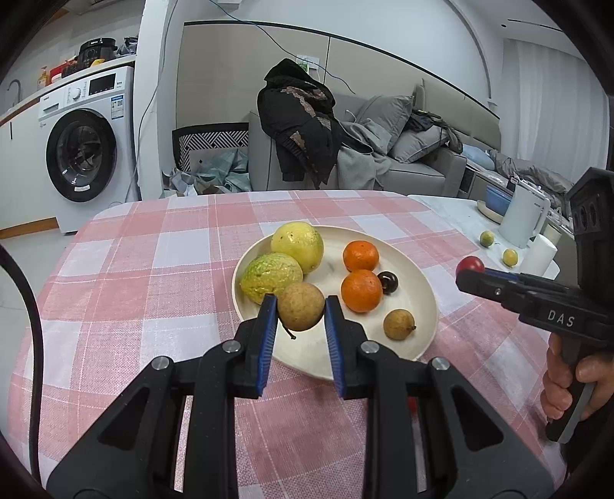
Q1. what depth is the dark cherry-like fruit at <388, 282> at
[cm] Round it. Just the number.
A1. 23

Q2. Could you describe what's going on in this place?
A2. A gripper is holding a round brown fruit over a plate of assorted fruit on a checked tablecloth, while a person's hand holds another black gripper at the right. Behind the table are a grey sofa with clothes and cushions on it and a white front-loading washing machine.

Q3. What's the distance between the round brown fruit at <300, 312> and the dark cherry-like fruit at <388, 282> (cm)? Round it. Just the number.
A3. 15

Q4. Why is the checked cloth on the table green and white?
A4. The checked tablecloth is actually pink and white, not green.

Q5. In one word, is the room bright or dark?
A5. Bright

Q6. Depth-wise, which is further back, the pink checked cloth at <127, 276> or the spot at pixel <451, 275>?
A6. spot at pixel <451, 275>

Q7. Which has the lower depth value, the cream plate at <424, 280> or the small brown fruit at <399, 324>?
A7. small brown fruit

